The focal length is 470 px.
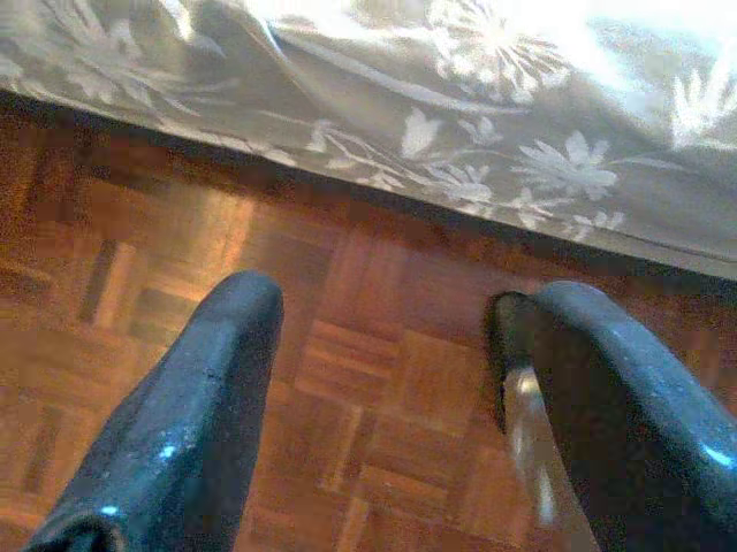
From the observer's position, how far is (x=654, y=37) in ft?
0.806

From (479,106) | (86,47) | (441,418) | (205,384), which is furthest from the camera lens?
(441,418)

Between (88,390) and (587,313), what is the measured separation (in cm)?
82.5

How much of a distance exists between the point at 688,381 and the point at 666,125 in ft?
0.830

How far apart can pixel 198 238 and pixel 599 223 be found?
55.7cm

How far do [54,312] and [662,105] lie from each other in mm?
838

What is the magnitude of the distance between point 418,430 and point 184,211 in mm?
486

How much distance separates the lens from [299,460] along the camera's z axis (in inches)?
27.84

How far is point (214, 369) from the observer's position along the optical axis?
0.064 meters

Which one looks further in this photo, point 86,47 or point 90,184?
point 90,184

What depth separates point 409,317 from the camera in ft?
2.238

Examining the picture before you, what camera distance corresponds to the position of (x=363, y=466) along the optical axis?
0.694m

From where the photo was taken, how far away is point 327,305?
0.697 metres

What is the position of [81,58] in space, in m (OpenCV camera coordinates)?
(-0.206, -0.157, 0.335)

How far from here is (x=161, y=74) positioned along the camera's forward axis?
32.4 centimetres

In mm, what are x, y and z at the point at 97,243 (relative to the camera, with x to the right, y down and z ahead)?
(-427, -49, 734)

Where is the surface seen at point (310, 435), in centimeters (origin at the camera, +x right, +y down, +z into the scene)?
(-8.5, 24.6, 70.5)

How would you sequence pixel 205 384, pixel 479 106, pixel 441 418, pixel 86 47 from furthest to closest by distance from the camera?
pixel 441 418 > pixel 86 47 > pixel 479 106 > pixel 205 384

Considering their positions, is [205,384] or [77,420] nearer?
[205,384]

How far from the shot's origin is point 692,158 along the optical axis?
10.65 inches

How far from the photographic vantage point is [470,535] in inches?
26.76

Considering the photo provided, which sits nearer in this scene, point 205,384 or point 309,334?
point 205,384

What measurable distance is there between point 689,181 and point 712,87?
0.063m
